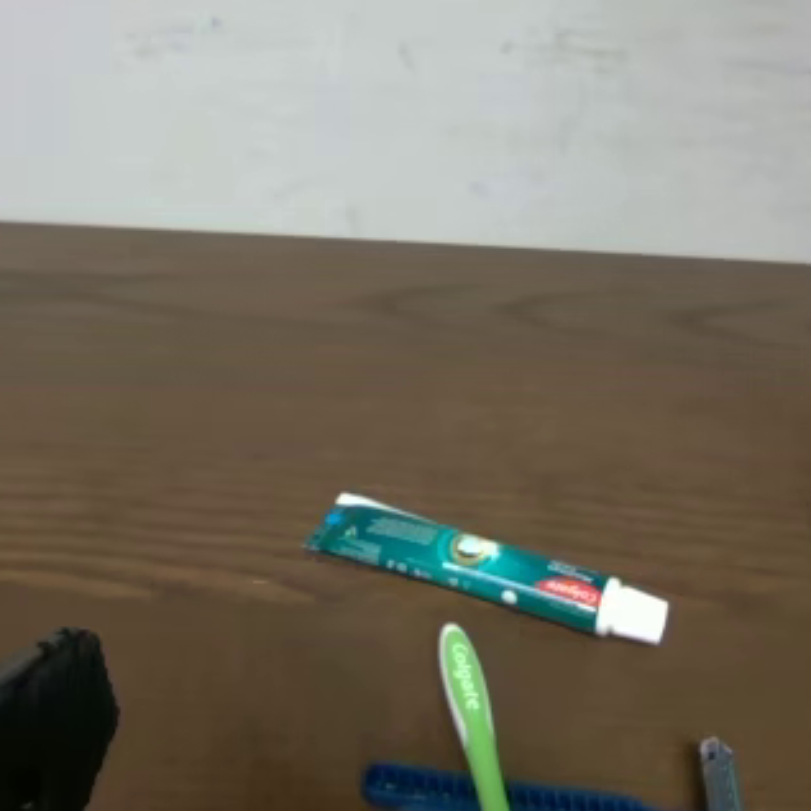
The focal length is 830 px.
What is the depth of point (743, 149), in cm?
58.6
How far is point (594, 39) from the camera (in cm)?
54.3
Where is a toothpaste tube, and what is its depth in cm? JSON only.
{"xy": [372, 535], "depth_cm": 33.4}
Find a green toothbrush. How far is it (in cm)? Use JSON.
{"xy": [459, 661], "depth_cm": 27.8}
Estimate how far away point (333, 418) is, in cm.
42.1
